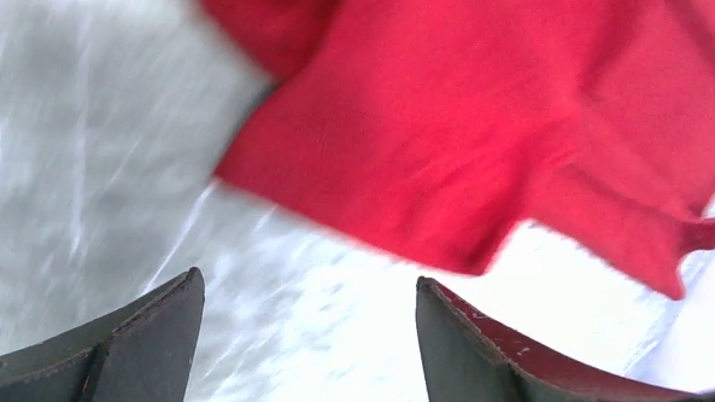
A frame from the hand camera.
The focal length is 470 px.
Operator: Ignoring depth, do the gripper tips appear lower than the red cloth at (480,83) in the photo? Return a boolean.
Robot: True.
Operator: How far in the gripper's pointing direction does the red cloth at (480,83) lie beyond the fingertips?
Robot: To be level with the red cloth at (480,83), the gripper must still advance 12.7 cm.
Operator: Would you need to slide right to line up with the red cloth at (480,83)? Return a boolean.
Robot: true
